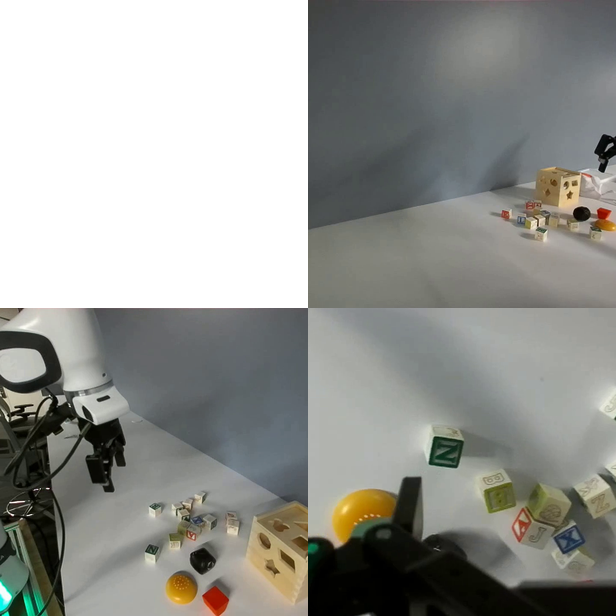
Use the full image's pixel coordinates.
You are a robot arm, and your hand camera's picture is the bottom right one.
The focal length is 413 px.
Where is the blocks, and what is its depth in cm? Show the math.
Position in the image: (550, 503)
Edge pixels: (529, 497), (567, 514)
Size in pixels = sqrt((567 - 529)**2 + (514 - 497)**2) = 42 px
True size ~ 4.3 cm
Distance from the camera = focal length * true size / size in pixels = 413 * 4.3 / 42 = 42.3 cm
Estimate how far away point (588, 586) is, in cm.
9.6
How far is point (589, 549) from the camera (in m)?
0.503
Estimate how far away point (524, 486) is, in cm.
44.6
